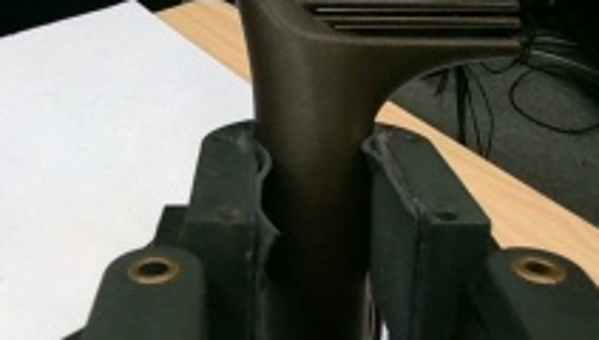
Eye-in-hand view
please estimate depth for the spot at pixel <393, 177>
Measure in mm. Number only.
87
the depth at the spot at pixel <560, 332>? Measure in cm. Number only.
6.3
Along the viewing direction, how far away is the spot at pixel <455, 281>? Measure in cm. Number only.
7.8
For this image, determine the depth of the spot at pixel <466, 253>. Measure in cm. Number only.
7.6
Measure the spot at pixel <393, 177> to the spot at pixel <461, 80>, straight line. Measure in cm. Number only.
162.6
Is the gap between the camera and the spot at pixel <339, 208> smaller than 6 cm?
No.
